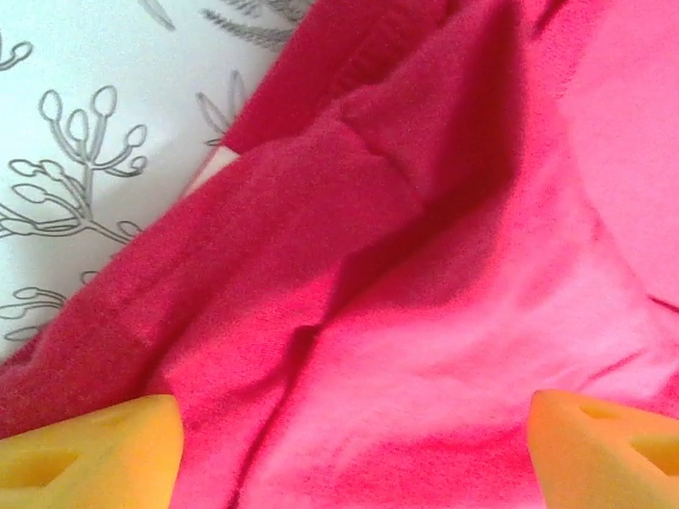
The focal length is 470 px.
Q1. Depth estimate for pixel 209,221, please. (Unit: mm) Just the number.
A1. 100

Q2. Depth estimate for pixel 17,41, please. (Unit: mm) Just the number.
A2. 85

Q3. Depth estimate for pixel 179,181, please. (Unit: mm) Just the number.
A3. 103

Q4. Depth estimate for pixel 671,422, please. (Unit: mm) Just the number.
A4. 75

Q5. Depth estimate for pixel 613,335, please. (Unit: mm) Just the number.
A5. 155

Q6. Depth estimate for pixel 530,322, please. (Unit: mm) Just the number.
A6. 135

